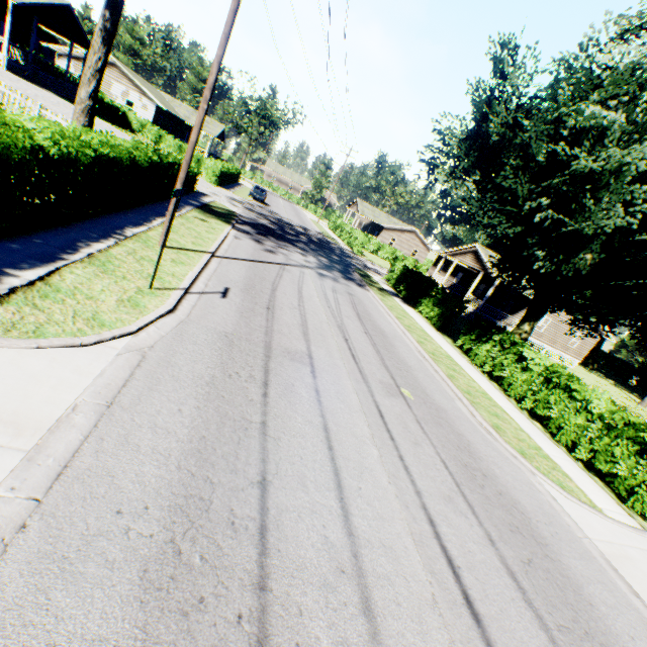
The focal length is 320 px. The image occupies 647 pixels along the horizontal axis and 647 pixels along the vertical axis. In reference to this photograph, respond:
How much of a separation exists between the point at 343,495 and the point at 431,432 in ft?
12.0

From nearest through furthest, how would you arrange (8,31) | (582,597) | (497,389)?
(582,597)
(497,389)
(8,31)

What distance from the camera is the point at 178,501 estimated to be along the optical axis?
11.4 ft

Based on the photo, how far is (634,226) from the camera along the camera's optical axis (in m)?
9.74

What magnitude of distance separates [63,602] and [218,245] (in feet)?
39.7

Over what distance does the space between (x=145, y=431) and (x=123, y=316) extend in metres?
2.67

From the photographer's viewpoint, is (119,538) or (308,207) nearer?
(119,538)

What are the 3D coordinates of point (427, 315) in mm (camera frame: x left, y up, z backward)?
(-6241, 457, -19484)

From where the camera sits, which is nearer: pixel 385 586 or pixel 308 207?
pixel 385 586

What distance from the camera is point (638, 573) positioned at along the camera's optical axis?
625 cm

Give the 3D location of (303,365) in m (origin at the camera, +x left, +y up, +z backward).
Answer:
(0.46, -0.98, -7.55)

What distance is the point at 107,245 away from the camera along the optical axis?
8.20 metres

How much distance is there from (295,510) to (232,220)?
18.0 metres

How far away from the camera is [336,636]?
3051 millimetres

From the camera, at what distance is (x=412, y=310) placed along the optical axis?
2048cm

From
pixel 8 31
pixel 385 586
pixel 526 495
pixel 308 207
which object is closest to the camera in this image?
pixel 385 586

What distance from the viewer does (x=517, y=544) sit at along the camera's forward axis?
540 cm

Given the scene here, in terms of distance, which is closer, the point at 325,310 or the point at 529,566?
the point at 529,566

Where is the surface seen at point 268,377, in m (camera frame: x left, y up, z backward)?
(1.09, -1.07, -6.39)

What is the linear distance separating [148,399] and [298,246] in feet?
64.3

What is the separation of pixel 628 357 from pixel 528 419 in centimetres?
9140

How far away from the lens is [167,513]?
3.32m

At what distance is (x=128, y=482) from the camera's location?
134 inches
